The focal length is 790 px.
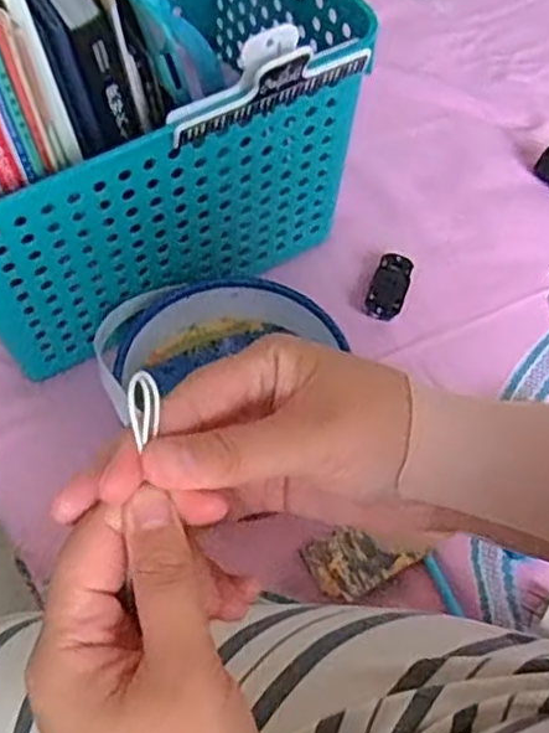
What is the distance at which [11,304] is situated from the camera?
564 mm

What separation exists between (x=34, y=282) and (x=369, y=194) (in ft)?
1.16

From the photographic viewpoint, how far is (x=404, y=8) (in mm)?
898

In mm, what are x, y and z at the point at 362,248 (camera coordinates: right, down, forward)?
(82, -107, 750)

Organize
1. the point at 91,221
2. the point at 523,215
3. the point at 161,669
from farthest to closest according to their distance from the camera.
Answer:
the point at 523,215 > the point at 91,221 > the point at 161,669

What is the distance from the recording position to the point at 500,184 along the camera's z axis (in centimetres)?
78.6

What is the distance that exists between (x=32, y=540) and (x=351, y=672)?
303mm

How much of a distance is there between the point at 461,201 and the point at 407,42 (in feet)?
0.65

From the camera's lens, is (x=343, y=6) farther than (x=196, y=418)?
Yes

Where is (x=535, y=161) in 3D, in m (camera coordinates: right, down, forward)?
(0.258, -0.198, 0.800)

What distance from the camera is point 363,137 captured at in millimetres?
792

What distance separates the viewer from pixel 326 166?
2.132 feet

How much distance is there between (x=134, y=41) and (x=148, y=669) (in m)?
0.46

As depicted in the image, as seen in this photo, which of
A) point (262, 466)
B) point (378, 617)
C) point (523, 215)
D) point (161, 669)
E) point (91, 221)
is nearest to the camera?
point (161, 669)

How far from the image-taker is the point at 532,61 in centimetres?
87.4

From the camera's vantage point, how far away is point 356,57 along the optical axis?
0.55m

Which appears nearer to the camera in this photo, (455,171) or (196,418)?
(196,418)

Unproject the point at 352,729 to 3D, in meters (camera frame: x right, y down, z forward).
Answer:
(0.041, 0.191, 0.396)

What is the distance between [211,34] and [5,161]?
341 millimetres

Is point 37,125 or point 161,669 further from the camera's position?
point 37,125

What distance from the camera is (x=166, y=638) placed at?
0.714 feet

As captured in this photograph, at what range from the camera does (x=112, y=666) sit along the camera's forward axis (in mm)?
222

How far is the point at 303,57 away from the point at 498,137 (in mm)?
372
